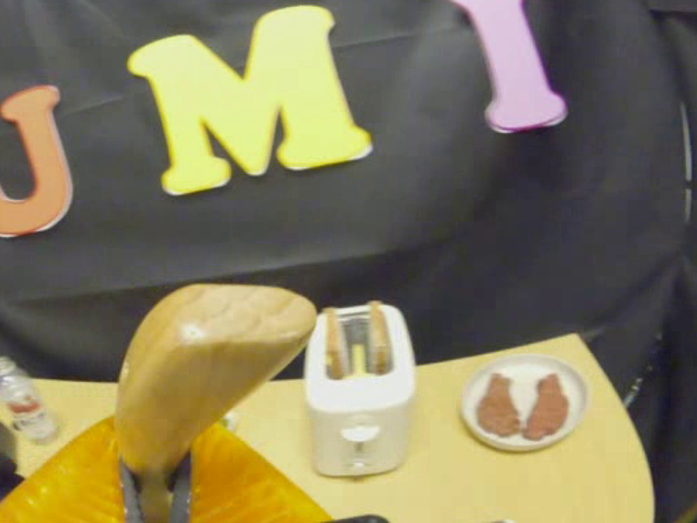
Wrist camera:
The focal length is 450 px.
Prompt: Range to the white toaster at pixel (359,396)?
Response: 20.0 inches.

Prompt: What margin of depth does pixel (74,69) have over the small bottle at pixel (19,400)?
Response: 4.1 inches.

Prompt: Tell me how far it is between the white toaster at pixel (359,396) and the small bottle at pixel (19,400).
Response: 20.3 inches.

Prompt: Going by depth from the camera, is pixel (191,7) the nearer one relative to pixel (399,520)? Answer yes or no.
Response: No.

